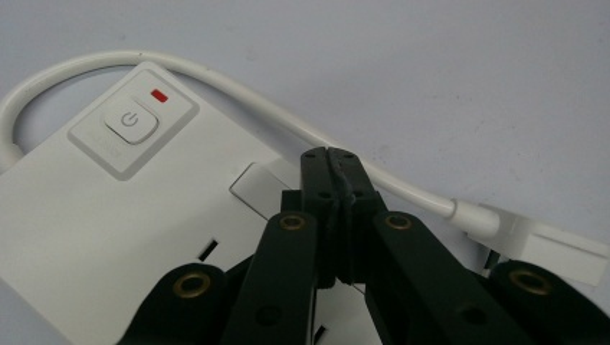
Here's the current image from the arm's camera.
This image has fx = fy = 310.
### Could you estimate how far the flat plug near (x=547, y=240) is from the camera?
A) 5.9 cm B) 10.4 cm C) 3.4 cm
B) 10.4 cm

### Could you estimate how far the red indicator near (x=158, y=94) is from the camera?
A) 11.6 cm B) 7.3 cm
A) 11.6 cm

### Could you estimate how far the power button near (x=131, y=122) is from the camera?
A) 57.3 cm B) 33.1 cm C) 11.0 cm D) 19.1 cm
C) 11.0 cm

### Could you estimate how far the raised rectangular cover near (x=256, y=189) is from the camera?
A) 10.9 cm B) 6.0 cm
A) 10.9 cm

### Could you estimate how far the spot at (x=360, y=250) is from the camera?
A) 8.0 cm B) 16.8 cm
A) 8.0 cm

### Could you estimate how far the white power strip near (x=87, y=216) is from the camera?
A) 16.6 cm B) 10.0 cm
B) 10.0 cm

